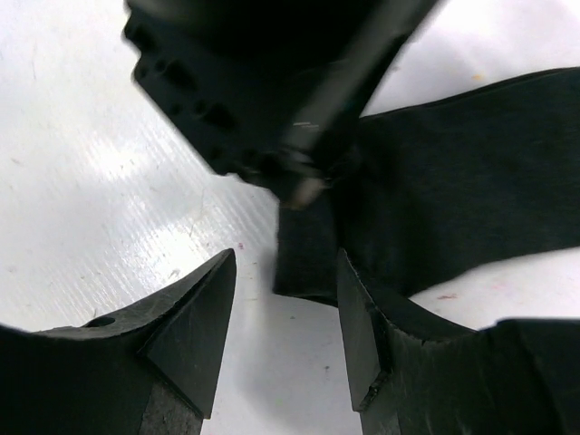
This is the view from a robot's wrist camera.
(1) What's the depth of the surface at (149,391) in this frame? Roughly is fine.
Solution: 7 centimeters.
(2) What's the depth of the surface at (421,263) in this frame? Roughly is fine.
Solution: 18 centimeters.
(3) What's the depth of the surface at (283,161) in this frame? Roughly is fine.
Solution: 8 centimeters.
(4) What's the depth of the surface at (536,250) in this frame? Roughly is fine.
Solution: 18 centimeters.
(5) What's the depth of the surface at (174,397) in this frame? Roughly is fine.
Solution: 8 centimeters.
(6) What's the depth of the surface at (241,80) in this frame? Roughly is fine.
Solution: 8 centimeters.
